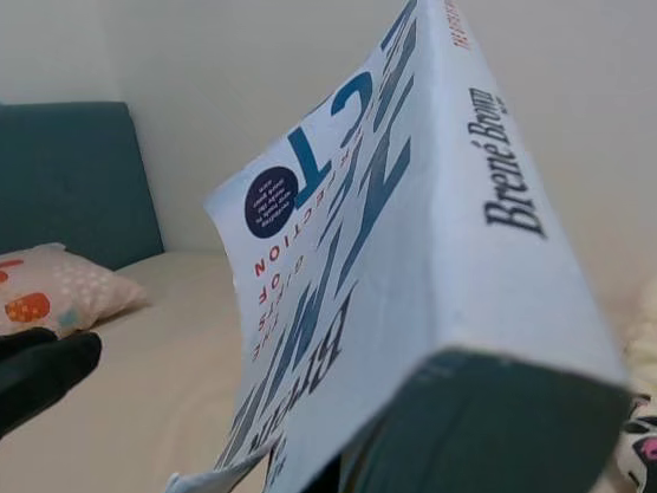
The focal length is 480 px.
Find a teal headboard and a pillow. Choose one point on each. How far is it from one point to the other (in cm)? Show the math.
Teal headboard: pixel (50, 172), depth ≈ 114.7 cm
Pillow: pixel (43, 286), depth ≈ 88.9 cm
Gap in the image plane ≈ 30.8 cm
Depth gap = 114.7 − 88.9 = 25.8 cm
Total distance = √(gap in the image plane² + depth gap²) = √(30.8² + 25.8²) = 40.2 cm
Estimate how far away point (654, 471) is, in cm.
36.3
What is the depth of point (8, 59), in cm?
111.5
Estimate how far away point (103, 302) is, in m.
0.937
